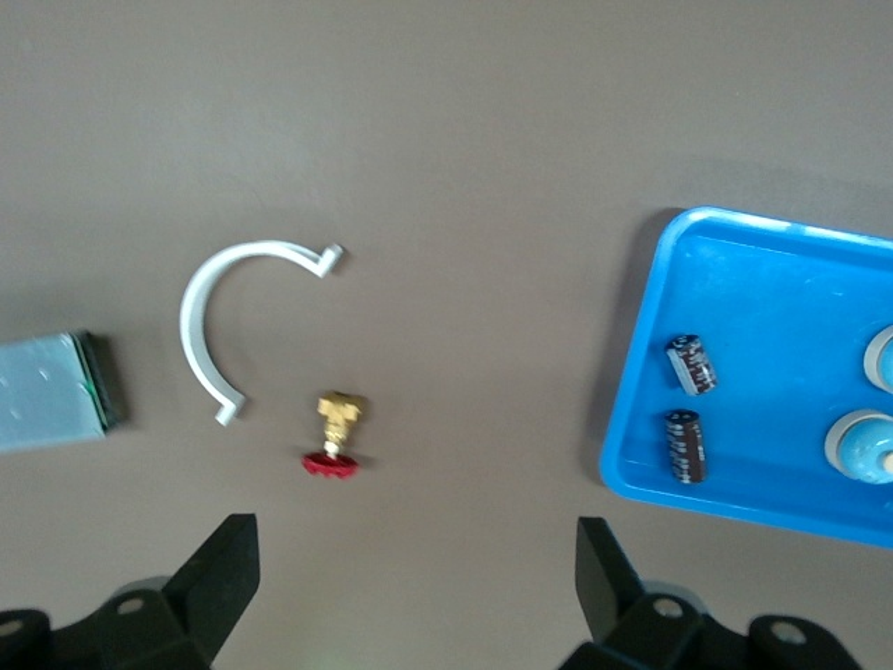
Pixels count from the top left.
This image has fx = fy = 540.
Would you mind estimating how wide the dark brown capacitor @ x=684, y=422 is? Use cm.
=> 3 cm.
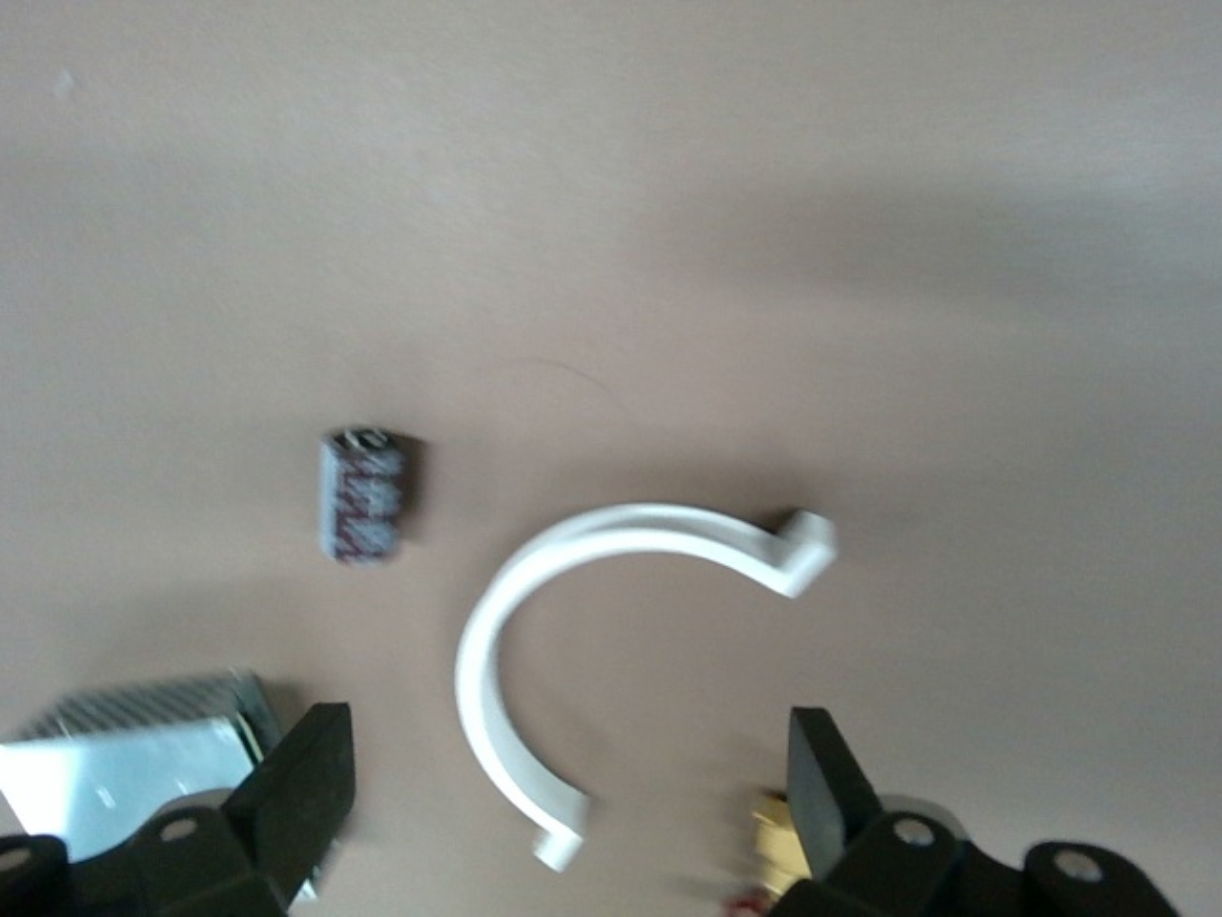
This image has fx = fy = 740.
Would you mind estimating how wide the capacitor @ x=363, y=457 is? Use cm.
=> 3 cm.
